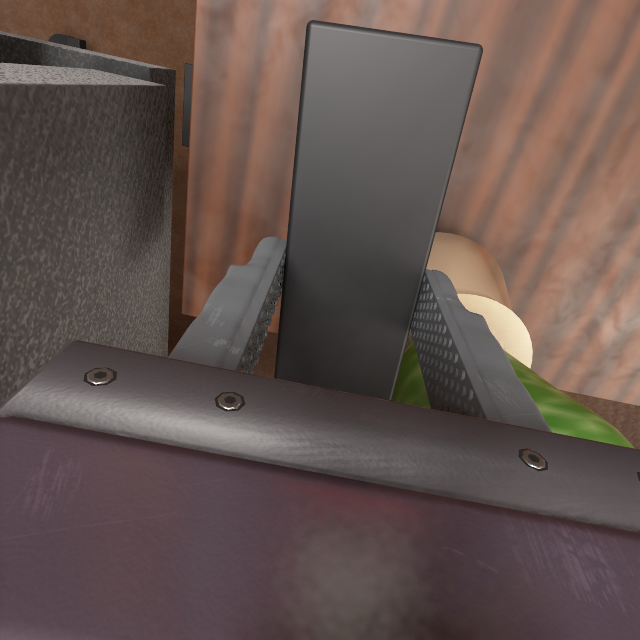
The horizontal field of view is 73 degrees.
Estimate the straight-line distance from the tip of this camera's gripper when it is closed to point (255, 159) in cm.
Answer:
25.5

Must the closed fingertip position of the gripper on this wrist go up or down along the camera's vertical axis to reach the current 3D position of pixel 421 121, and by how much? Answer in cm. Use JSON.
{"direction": "up", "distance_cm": 4.8}

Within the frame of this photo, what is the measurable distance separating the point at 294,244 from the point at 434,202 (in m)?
0.053

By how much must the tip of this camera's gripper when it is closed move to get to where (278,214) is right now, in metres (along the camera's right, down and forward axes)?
(-0.053, -0.084, 0.231)

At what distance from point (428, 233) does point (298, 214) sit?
48 millimetres

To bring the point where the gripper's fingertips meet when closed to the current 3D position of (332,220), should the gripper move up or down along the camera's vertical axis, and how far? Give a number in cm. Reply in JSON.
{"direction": "up", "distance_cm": 2.0}

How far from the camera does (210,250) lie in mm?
437

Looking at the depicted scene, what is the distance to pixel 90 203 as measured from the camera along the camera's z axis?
0.407 meters

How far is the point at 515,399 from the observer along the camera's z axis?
105mm

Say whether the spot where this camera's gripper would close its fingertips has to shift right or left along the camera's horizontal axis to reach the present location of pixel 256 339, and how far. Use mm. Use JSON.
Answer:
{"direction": "left", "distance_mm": 30}

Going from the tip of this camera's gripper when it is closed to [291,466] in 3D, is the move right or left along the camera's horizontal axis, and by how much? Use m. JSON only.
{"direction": "left", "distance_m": 0.017}

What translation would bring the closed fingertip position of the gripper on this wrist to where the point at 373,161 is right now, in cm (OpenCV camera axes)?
(0.5, -3.7, -3.6)

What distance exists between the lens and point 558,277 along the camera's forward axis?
427mm

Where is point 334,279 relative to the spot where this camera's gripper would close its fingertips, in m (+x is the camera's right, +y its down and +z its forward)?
(-0.007, 0.001, -0.014)

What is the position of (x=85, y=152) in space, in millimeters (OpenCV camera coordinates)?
(-208, -148, 382)

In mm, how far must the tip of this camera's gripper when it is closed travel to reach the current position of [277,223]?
253

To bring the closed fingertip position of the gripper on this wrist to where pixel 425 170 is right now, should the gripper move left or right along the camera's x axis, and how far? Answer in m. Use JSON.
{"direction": "right", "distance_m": 0.023}

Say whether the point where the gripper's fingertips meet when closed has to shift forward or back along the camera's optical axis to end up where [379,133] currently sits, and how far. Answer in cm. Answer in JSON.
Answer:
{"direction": "back", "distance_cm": 4.0}

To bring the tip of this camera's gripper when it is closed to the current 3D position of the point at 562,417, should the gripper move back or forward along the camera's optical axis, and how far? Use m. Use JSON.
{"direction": "forward", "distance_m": 0.029}

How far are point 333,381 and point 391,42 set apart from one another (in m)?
0.129
